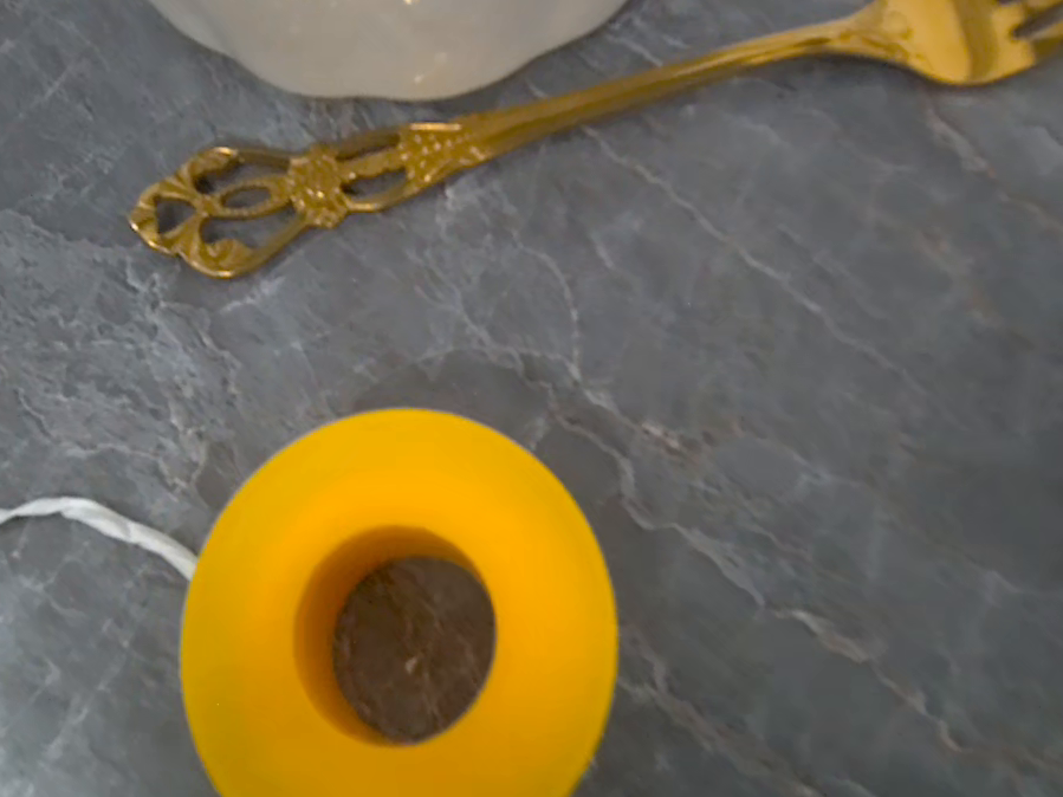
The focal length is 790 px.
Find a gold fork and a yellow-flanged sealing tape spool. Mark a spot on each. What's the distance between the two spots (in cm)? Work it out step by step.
Gold fork: pixel (987, 1), depth ≈ 14.1 cm
Yellow-flanged sealing tape spool: pixel (396, 484), depth ≈ 10.9 cm
Gap across the image ≈ 13.1 cm
Depth gap = 14.1 - 10.9 = 3.2 cm
Straight-line distance = sqrt(gap across the image^2 + depth gap^2) = sqrt(13.1^2 + 3.2^2) = 13.5 cm
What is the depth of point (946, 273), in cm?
13.4
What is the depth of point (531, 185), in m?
0.144
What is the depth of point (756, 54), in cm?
13.9
